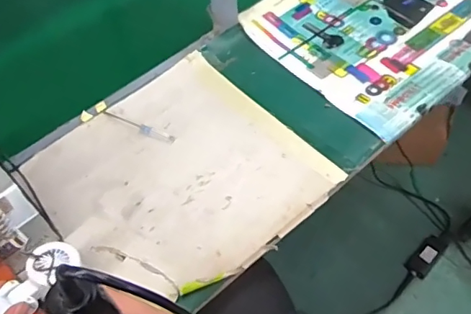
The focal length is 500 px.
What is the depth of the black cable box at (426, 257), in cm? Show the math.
Opposite edges: (440, 236), (412, 274)
Physical size ≈ 12.8 cm
Apparent size = √((440 - 412)² + (274 - 236)²) = 47 px
Distance from the camera = focal length · physical size / apparent size = 500 · 12.8 / 47 = 136.2 cm
